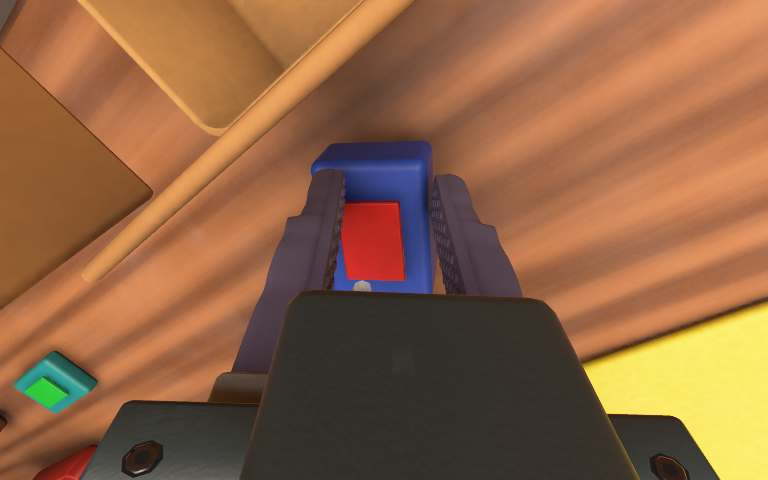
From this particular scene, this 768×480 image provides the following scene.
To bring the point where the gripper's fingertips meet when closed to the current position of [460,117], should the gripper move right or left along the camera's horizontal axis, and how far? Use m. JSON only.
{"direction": "right", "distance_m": 0.034}

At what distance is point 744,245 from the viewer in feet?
0.705

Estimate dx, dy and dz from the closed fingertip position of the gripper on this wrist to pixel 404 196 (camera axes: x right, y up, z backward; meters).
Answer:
(0.006, -0.002, 0.000)

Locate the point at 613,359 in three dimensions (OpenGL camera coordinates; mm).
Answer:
(135, -70, -259)

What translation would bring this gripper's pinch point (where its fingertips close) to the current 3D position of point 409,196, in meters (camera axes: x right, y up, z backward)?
(0.008, -0.002, 0.000)

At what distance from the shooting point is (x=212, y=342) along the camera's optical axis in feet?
1.076

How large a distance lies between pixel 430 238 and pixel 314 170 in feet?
0.176

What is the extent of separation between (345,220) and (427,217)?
3.2 centimetres

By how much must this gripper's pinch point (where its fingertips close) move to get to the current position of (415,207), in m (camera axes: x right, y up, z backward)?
(0.010, -0.006, -0.002)

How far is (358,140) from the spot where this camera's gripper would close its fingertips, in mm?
64

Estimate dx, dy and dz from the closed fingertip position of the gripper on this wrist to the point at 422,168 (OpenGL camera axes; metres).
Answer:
(0.013, 0.008, 0.005)

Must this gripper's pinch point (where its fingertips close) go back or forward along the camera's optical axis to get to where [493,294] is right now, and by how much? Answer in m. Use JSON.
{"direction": "back", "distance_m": 0.065}

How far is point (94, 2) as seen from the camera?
0.127 metres

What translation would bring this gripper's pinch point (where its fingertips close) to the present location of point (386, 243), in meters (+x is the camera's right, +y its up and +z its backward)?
(-0.001, -0.020, -0.008)

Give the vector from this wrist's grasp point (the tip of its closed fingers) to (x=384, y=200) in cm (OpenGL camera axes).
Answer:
(-0.1, -0.3, -0.1)

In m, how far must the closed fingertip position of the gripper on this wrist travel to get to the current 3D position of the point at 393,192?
0.002

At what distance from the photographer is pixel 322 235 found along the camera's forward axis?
0.122 m

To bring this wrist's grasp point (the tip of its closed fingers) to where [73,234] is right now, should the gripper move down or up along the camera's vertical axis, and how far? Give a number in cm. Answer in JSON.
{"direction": "down", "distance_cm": 1.7}

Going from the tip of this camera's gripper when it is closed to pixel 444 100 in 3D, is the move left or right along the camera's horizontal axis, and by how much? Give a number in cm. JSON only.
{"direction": "right", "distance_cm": 2.6}

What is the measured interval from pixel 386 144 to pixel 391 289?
0.062 meters
